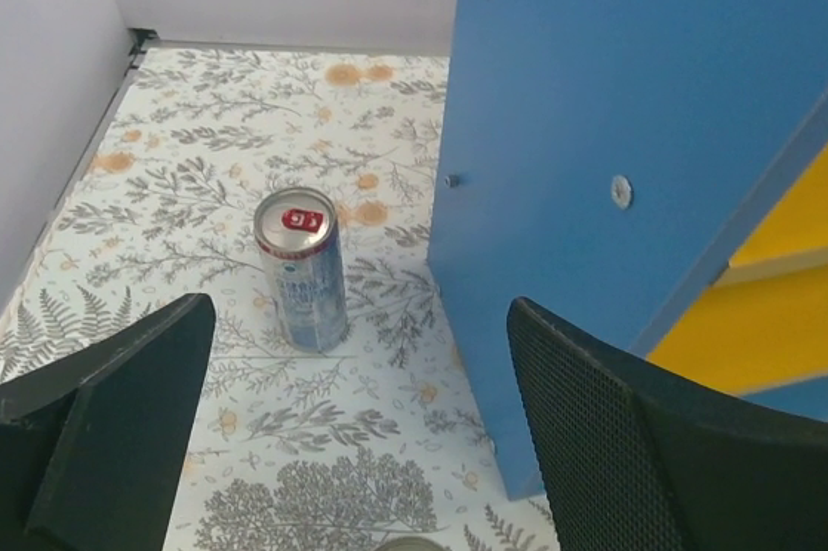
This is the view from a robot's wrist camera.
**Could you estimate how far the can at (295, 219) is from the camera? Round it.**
36 cm

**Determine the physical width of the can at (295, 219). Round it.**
5 cm

